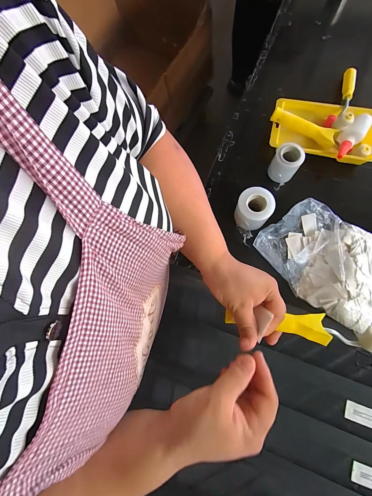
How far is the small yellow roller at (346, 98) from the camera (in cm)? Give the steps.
Edge pixels: (355, 68), (341, 130)
True size ≈ 12.9 cm
Size in the image = √((355 − 341)² + (130 − 68)²) = 64 px
Focal length ≈ 240 px
Depth = focal length × true size ÷ size in the image = 240 × 12.9 ÷ 64 = 48.4 cm
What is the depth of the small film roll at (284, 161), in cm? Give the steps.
Edge pixels: (298, 144), (271, 180)
True size ≈ 8.6 cm
Size in the image = √((298 − 271)² + (180 − 144)²) = 45 px
Depth = focal length × true size ÷ size in the image = 240 × 8.6 ÷ 45 = 45.9 cm
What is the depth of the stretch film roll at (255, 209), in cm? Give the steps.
Edge pixels: (254, 186), (254, 230)
True size ≈ 8.2 cm
Size in the image = 230 − 186 = 44 px
Depth = focal length × true size ÷ size in the image = 240 × 8.2 ÷ 44 = 44.7 cm
